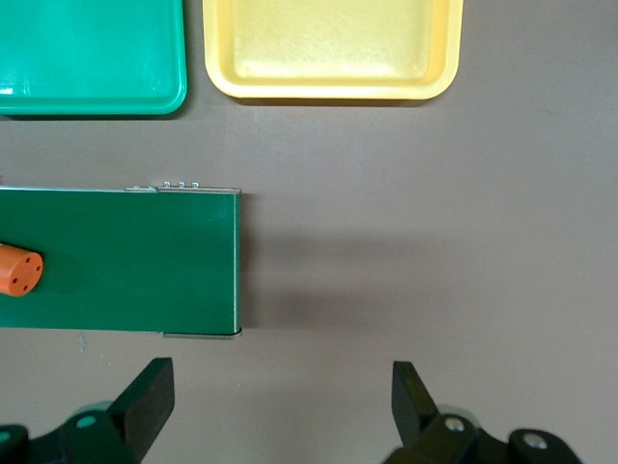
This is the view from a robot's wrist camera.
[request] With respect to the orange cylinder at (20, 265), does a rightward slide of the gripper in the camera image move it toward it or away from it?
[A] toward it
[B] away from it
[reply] B
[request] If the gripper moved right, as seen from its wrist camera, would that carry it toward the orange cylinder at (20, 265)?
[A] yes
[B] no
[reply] B
